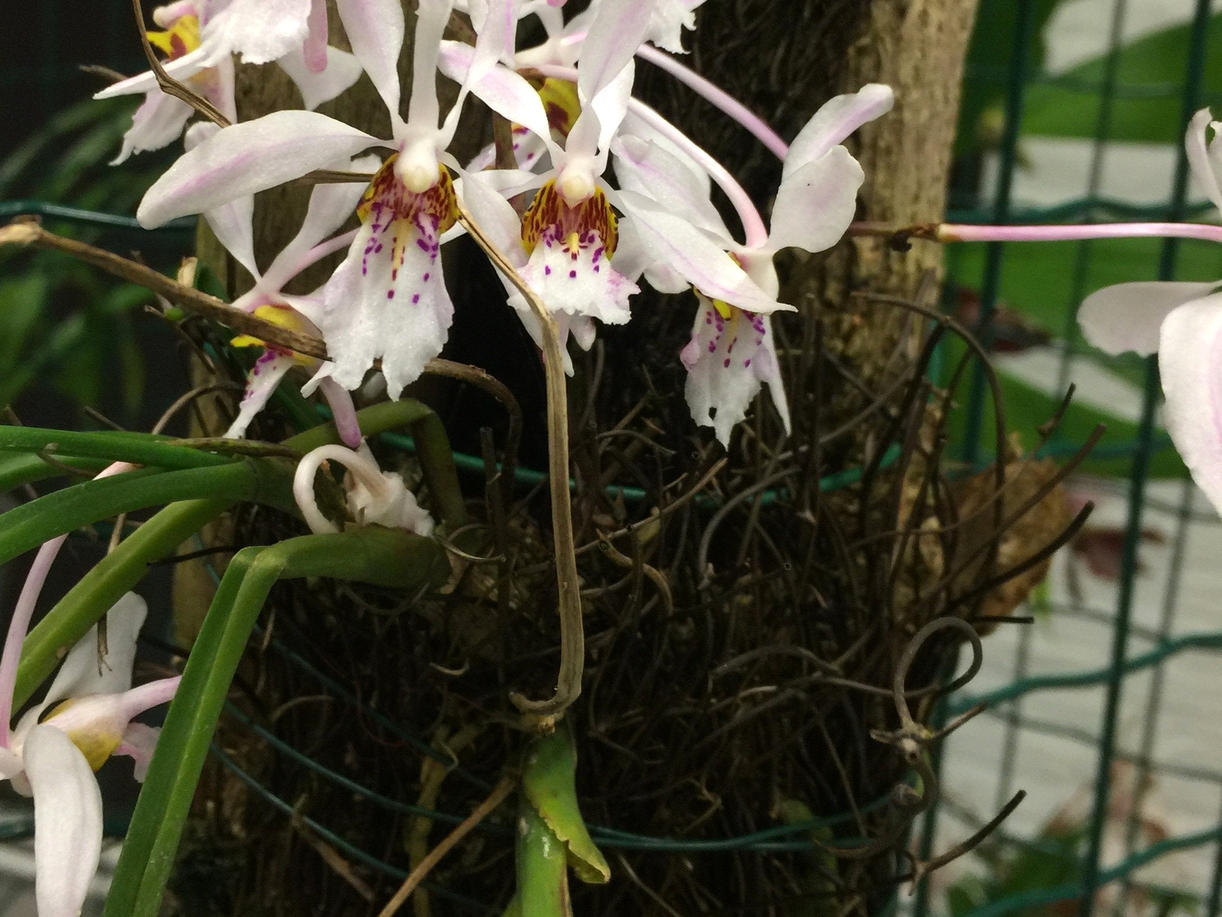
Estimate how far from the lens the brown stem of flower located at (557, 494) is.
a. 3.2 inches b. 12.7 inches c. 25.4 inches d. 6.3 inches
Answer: d. 6.3 inches
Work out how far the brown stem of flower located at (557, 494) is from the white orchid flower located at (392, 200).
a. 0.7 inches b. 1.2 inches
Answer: b. 1.2 inches
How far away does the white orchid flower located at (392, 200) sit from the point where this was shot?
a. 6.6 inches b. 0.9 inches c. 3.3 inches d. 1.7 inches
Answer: a. 6.6 inches
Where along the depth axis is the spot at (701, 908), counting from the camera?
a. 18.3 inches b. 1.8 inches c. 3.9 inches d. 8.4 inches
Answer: d. 8.4 inches
